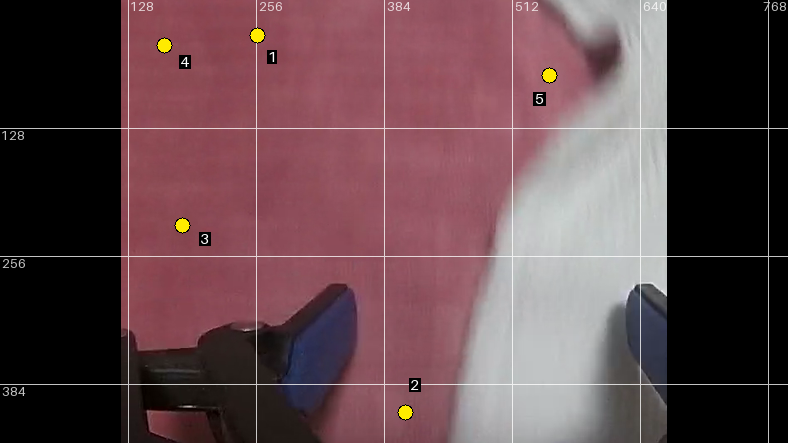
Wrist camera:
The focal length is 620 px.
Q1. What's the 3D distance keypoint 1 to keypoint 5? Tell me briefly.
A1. 0.11 m or so.

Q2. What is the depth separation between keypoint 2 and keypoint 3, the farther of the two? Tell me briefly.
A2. Roughly 0.03 m farther from the camera.

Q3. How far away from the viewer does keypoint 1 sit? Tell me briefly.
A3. Looks like 0.23 m.

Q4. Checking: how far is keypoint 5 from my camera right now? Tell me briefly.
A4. Looks like 0.21 m.

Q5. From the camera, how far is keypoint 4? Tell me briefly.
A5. I'd estimate 0.23 m.

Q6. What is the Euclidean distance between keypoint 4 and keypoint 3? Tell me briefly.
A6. 0.08 m or so.

